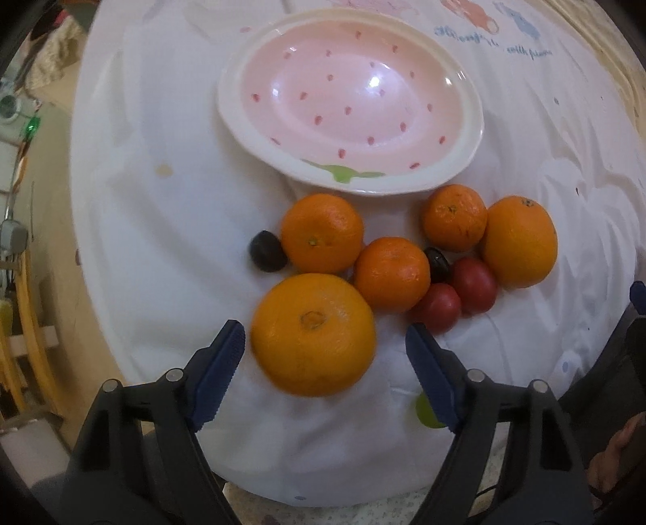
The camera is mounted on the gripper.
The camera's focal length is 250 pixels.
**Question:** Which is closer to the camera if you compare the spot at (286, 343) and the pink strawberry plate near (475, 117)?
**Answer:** the spot at (286, 343)

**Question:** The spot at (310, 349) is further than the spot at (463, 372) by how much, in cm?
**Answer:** 3cm

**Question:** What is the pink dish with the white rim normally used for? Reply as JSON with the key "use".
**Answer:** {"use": "holding or serving food"}

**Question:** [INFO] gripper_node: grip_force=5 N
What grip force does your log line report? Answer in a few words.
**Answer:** 5 N

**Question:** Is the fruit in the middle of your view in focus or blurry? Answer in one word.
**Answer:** Focused

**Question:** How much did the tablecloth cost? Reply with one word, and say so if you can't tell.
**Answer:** Unknown

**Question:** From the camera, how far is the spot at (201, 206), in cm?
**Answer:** 14cm

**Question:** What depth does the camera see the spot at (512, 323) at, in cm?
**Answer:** 14cm

